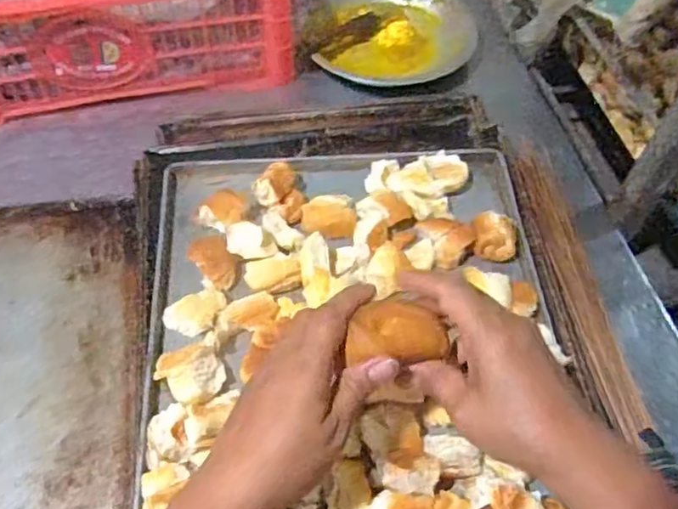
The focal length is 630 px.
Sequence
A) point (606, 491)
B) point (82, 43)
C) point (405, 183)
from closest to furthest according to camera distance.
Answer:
point (606, 491) → point (405, 183) → point (82, 43)

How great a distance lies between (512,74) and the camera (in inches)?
33.12

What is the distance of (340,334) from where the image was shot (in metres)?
0.35

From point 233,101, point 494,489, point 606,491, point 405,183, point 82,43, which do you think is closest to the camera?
point 606,491

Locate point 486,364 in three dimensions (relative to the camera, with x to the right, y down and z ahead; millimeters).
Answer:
(79, 60, 331)

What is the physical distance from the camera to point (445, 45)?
80.8 centimetres

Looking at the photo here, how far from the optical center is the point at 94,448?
1.660 ft

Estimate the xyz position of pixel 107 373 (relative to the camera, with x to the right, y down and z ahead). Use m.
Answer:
(-0.206, 0.107, 0.550)

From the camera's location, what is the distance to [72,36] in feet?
2.23

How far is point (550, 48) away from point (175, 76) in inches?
18.20

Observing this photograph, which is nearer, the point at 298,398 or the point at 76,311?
the point at 298,398

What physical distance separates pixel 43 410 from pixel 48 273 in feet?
0.48

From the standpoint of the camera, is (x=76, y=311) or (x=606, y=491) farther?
(x=76, y=311)

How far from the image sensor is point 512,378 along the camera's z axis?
326mm

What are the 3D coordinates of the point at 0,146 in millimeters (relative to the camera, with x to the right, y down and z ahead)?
(-385, -120, 734)

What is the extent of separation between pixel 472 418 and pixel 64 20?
0.58 metres

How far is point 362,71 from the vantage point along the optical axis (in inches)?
31.62

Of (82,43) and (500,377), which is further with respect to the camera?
(82,43)

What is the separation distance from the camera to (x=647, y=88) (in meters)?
0.80

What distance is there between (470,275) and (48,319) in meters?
0.38

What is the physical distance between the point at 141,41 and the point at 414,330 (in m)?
0.50

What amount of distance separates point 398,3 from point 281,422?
2.223ft

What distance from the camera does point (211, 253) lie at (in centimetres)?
53.1
